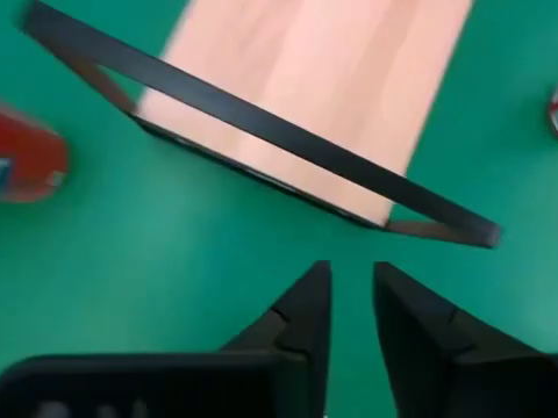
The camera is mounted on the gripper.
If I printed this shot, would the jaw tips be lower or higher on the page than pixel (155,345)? higher
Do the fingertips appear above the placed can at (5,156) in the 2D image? no
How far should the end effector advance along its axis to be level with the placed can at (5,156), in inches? 4.2
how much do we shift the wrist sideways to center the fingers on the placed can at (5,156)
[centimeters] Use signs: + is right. -18.2
